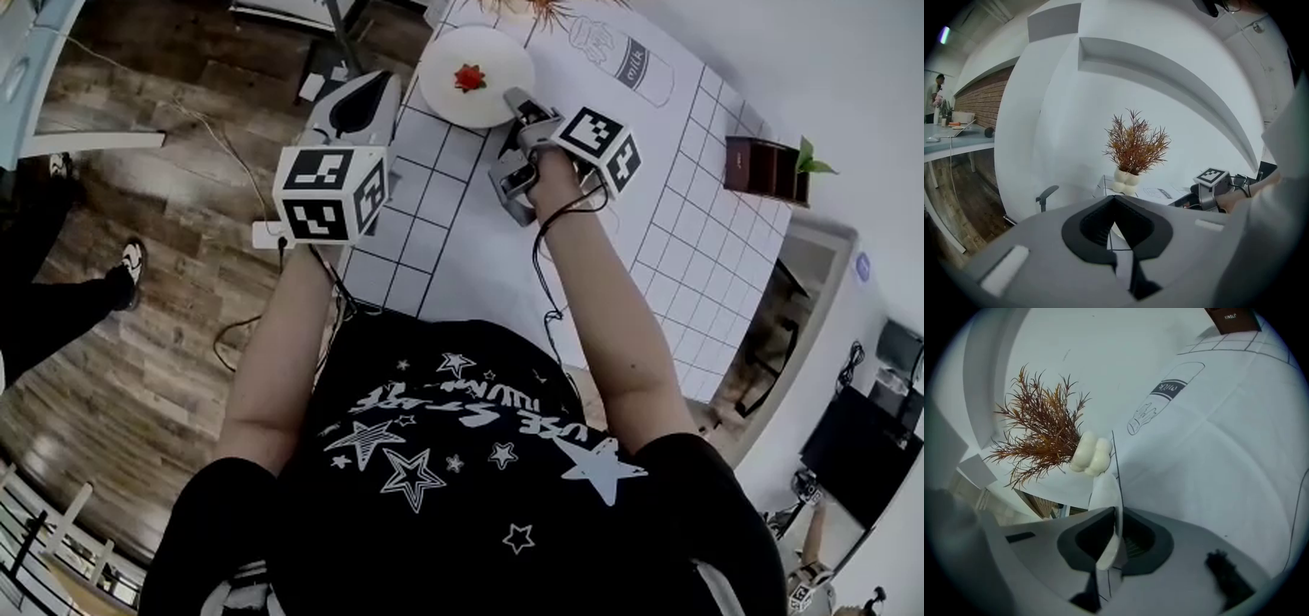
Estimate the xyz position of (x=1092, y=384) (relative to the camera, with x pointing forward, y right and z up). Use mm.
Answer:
(264, -93, 276)

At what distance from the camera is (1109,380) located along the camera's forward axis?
0.852 feet

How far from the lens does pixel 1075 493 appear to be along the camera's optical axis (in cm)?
52.0

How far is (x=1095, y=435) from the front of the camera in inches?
7.65

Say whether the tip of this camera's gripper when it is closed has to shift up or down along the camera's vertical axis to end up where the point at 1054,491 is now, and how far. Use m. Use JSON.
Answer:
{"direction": "down", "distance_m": 0.133}

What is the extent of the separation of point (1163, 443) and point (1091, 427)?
368mm

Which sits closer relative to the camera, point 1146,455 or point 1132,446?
point 1146,455

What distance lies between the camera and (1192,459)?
0.215 ft

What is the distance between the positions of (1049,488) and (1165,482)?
0.60 metres

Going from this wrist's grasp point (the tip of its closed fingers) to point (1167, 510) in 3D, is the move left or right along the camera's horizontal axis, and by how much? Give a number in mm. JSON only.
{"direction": "right", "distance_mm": 50}

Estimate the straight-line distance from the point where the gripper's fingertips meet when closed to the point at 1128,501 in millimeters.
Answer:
21

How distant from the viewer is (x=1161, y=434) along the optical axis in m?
0.11

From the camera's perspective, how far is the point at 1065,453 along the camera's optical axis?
0.17 m

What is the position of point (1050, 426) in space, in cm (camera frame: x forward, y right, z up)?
(13.3, -11.8, 6.2)

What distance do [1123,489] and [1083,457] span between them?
9.7cm

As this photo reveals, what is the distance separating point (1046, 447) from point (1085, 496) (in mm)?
484

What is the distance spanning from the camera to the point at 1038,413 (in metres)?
0.13

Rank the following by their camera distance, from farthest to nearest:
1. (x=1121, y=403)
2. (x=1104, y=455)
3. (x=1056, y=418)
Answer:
1. (x=1121, y=403)
2. (x=1104, y=455)
3. (x=1056, y=418)

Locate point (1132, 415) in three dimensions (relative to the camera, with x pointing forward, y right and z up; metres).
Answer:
(0.196, 0.035, 0.105)

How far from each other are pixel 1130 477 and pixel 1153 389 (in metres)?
0.19

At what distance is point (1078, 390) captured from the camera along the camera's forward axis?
0.27m

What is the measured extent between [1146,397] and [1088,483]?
0.59 metres

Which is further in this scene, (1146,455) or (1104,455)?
(1104,455)

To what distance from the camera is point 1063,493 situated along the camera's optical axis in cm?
50.1

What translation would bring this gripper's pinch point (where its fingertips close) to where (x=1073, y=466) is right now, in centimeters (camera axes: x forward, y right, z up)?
(7.5, -8.6, 4.2)

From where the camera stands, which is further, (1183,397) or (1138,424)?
(1138,424)

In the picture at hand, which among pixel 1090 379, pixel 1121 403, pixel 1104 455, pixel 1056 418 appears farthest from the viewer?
pixel 1121 403
